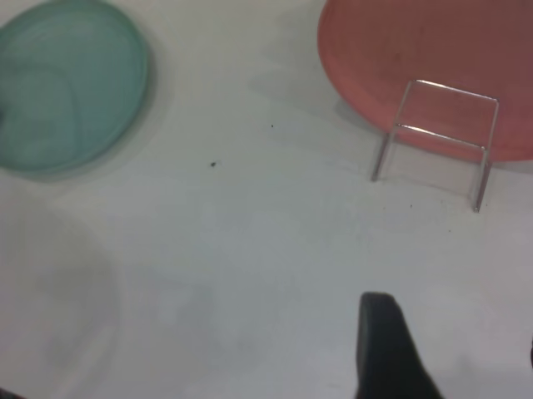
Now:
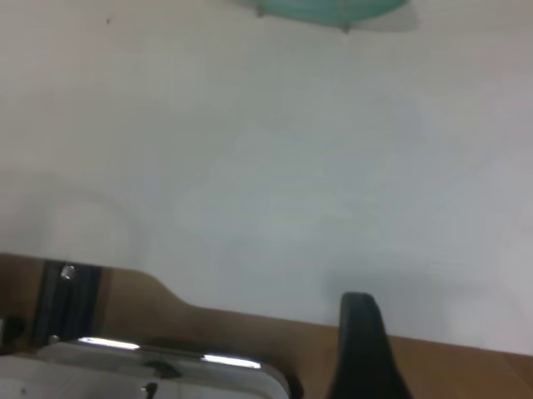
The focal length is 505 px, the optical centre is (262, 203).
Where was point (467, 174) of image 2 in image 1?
out of view
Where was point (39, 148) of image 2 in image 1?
[108, 293]
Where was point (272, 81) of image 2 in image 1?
[375, 257]
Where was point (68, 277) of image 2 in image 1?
out of view
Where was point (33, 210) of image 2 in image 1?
[86, 364]
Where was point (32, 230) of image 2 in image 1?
[80, 387]
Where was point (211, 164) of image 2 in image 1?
[290, 344]
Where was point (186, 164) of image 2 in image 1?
[261, 339]
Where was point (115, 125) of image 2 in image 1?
[191, 280]
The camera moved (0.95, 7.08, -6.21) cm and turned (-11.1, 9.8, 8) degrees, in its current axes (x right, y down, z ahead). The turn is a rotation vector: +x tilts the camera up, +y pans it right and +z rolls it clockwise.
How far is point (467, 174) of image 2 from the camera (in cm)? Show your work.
In image 1: out of view, so can't triangulate
Estimated depth ≈ 46.3 cm
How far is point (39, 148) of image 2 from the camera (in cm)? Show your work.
In image 1: (108, 293)
Lens distortion: small
Corrected for the turn = (108, 293) rotated by (11.1, -9.8, -8) degrees = (20, 225)
Disparity in y = 225 - 148 = 77 px
Pixels from centre = 225 - 203 = 22 px
Depth = (focal length * move down - pixels from centre * move ahead) / disparity = (505 * 7.08 - 22 * (-6.21)) / 77 = (3575.4 - (-136.62)) / 77 = 3712.02 / 77 = 48.2 cm
